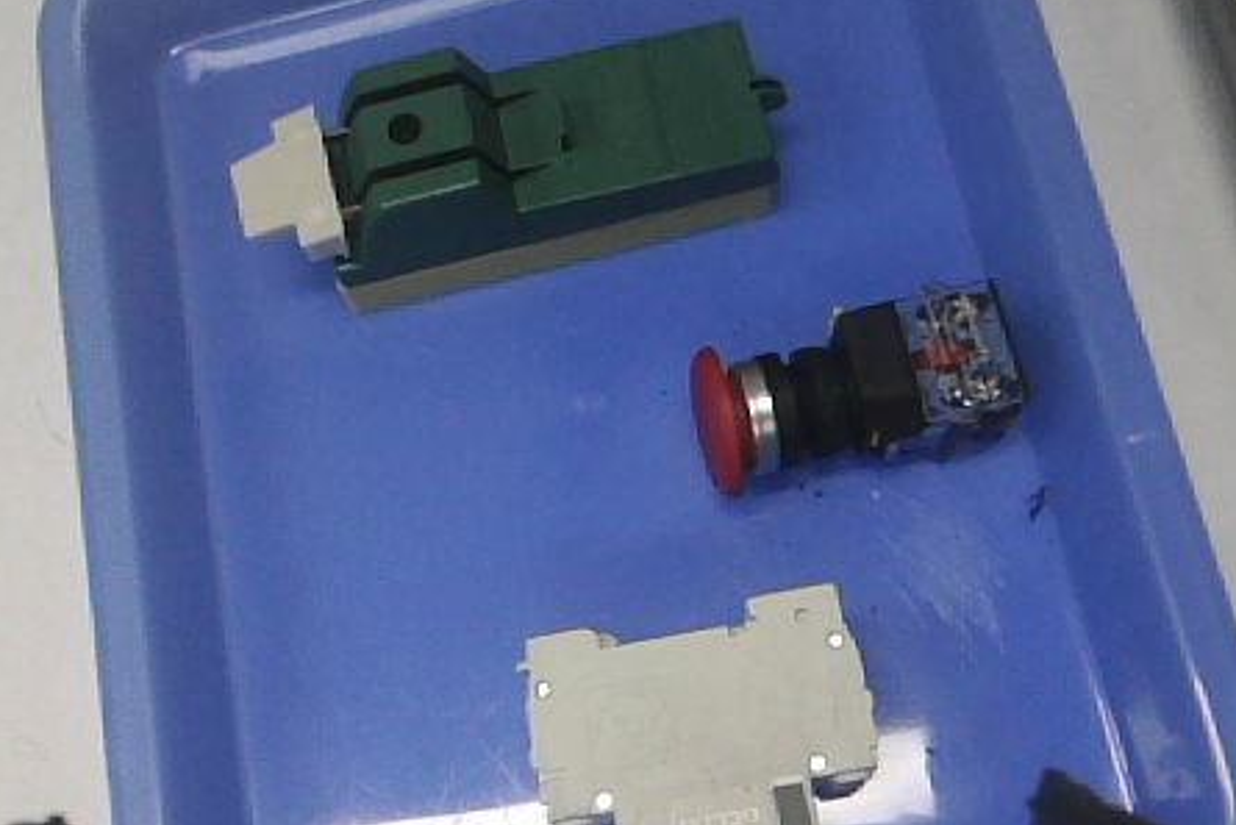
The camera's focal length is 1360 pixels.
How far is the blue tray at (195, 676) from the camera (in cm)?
32.7
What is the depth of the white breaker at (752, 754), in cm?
30.2
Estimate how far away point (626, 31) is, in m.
0.393
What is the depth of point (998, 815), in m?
0.328
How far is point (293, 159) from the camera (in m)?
0.350
